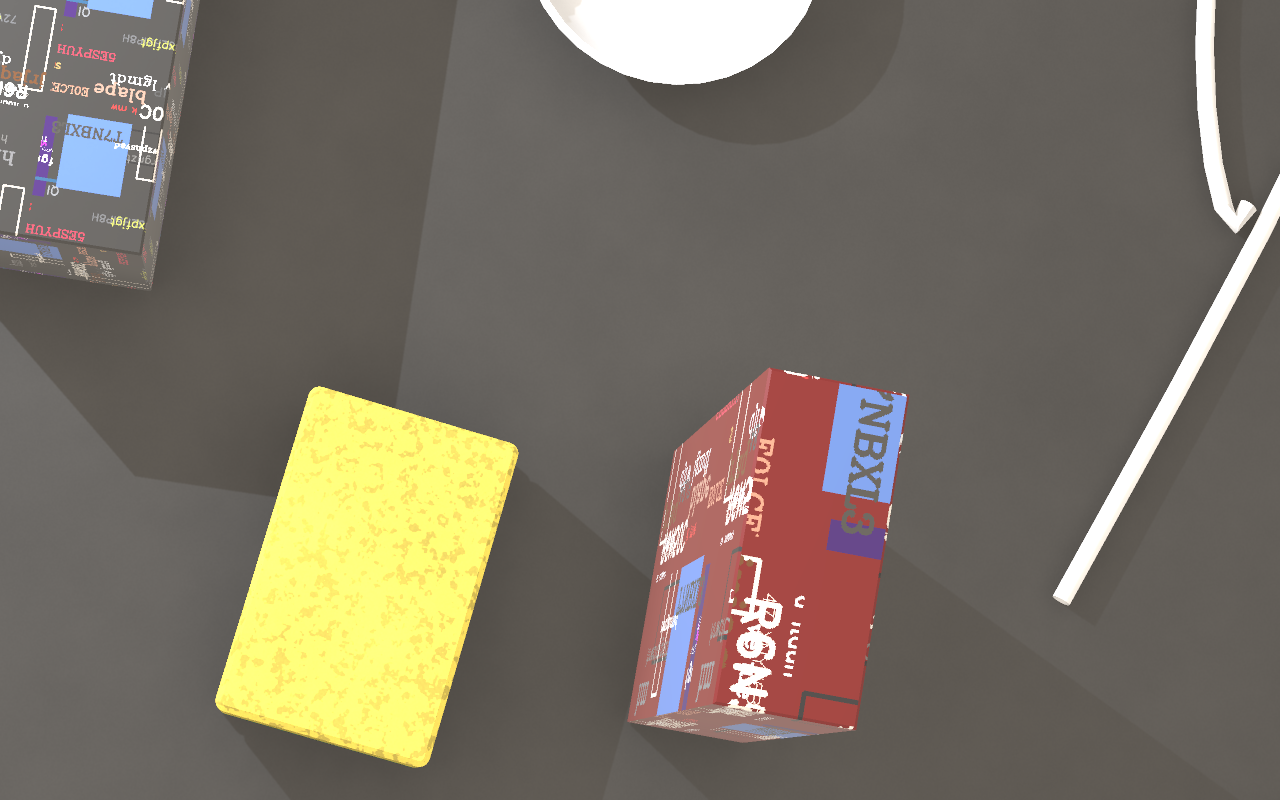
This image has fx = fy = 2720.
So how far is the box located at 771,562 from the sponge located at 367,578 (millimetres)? Roughly 189 millimetres in a straight line.
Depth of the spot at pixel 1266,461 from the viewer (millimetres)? Depth: 977 millimetres.
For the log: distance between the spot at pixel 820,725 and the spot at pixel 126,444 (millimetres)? About 291 millimetres apart.
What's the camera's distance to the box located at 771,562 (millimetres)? Estimated at 754 millimetres.
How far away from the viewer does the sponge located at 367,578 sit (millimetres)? Maybe 894 millimetres.
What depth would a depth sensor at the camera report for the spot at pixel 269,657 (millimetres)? It's 886 millimetres away.
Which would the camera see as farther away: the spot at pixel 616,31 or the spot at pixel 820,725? It would be the spot at pixel 616,31.
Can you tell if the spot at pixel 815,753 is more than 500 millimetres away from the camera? yes
